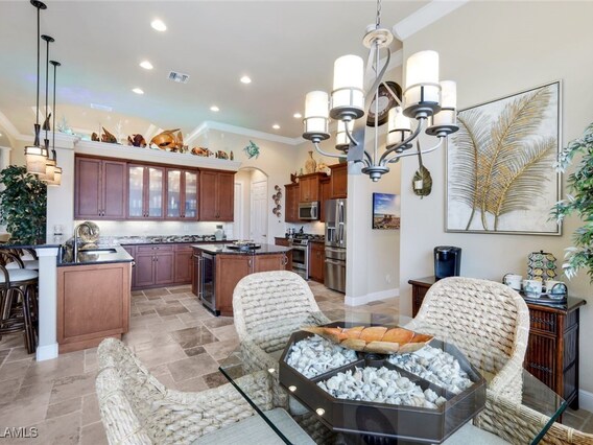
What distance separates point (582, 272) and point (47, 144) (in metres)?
5.92

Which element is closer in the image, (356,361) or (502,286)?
(356,361)

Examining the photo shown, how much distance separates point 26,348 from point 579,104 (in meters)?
5.28

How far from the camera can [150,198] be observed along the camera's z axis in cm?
604

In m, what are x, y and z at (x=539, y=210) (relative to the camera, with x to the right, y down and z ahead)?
(1.90, -0.09, 2.28)

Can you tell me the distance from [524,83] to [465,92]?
1.58ft

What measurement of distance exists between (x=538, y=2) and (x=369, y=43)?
1.80m

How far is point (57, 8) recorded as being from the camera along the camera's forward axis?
3.16m

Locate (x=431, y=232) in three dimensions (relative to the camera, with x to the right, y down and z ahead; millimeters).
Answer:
(1414, 104, 3063)

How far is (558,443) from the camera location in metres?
1.08

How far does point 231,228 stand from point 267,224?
1025mm

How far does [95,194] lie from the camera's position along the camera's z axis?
550 centimetres

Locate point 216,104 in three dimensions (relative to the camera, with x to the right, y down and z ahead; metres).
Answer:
(-1.54, -2.27, 5.70)

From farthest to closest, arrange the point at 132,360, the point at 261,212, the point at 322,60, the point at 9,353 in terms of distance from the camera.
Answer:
the point at 261,212 → the point at 322,60 → the point at 9,353 → the point at 132,360

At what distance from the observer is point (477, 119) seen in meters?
2.67

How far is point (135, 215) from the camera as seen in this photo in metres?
5.90

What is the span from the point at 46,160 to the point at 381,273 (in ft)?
16.7

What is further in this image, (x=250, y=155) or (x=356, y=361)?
(x=250, y=155)

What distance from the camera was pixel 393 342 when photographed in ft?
3.82

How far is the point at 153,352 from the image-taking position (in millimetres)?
3020

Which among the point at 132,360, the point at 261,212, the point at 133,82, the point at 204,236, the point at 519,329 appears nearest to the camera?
the point at 132,360

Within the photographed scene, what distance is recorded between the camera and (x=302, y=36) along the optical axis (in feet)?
11.7

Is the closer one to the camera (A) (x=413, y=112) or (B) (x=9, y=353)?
(A) (x=413, y=112)
